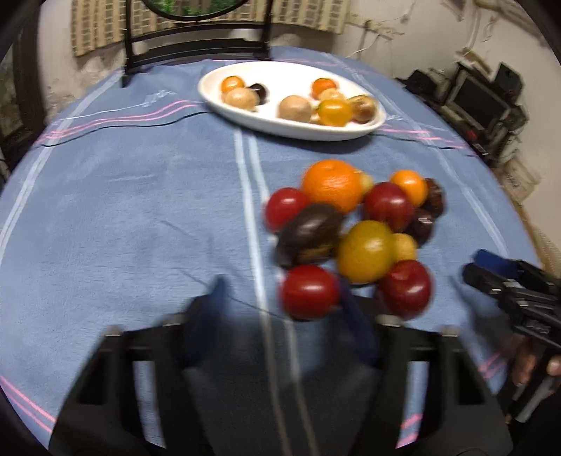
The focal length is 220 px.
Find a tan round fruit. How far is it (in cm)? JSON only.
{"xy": [406, 246], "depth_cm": 13.2}
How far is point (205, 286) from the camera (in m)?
0.120
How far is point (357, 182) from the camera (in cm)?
14.6
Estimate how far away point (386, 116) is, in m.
0.308
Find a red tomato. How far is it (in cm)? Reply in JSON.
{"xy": [308, 293], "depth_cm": 10.4}
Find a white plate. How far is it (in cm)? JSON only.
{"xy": [283, 79], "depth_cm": 31.3}
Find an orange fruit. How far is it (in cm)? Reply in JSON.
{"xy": [332, 182], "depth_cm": 14.0}
